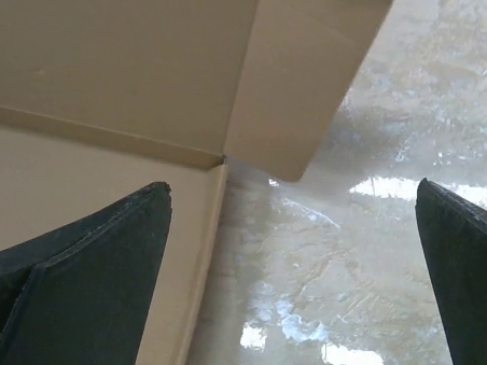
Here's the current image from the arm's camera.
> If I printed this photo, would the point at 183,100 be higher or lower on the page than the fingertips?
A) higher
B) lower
A
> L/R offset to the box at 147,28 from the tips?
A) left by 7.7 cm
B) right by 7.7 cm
A
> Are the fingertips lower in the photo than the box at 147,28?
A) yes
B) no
A
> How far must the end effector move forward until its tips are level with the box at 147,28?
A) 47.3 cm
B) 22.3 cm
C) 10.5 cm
C
